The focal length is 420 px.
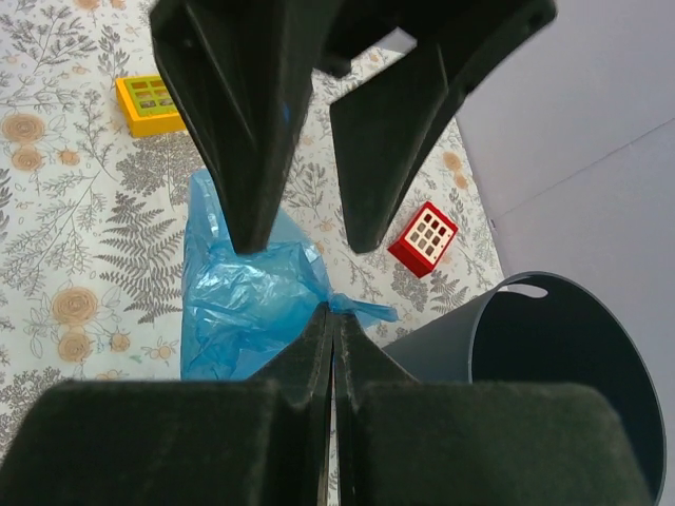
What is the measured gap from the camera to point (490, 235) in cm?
68.9

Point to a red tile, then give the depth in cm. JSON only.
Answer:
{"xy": [422, 237], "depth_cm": 58.3}

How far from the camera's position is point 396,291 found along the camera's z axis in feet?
1.874

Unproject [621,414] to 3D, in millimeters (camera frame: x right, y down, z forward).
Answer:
(244, 135, 353)

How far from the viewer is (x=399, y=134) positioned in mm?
170

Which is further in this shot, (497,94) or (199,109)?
(497,94)

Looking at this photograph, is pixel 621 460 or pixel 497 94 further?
pixel 497 94

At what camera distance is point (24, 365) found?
1.240 feet

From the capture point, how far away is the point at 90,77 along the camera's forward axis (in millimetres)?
511

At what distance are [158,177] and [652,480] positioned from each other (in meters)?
0.555

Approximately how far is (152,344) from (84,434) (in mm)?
438

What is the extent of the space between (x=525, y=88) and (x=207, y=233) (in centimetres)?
63.1

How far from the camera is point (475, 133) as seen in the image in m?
0.736

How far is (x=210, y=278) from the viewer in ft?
0.549

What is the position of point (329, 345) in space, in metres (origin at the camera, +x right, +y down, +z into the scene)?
(-0.002, 0.021, 0.102)

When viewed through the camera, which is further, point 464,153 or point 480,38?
point 464,153

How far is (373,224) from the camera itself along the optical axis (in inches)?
7.04

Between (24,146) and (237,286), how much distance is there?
17.26 inches
